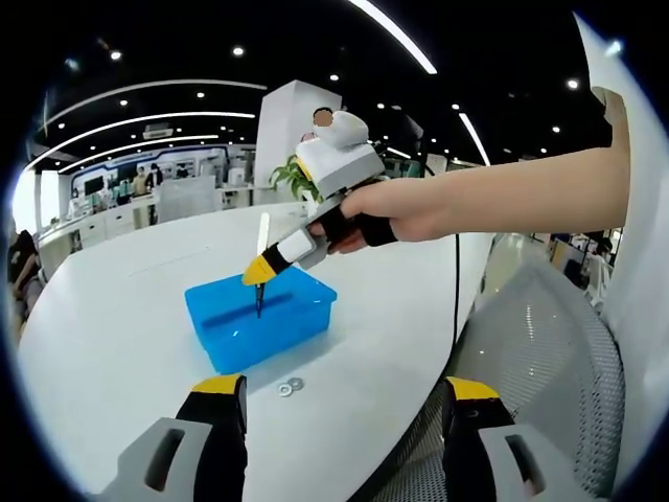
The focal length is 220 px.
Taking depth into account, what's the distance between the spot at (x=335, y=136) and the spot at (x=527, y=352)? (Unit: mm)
282 mm
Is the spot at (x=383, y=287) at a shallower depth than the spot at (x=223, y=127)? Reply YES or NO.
YES
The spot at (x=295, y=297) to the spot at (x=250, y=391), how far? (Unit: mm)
176 mm
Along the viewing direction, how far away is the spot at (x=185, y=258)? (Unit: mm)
437 mm
